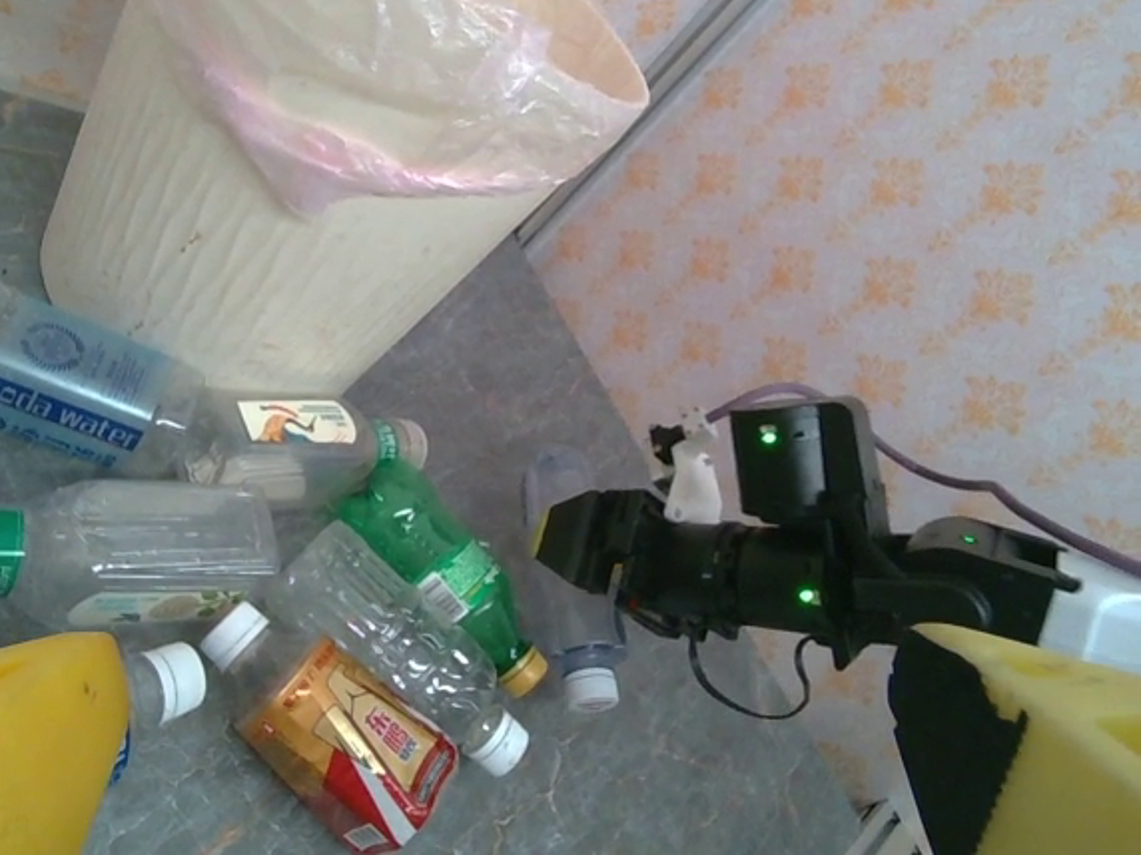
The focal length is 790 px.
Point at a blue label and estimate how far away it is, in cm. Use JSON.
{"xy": [66, 385], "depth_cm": 37.3}
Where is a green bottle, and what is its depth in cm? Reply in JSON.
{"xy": [397, 515], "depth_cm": 47.0}
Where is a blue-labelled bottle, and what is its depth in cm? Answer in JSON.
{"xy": [575, 626], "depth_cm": 49.7}
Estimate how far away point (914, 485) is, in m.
0.72
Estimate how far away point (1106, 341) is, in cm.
62.3
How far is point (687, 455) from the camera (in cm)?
49.8
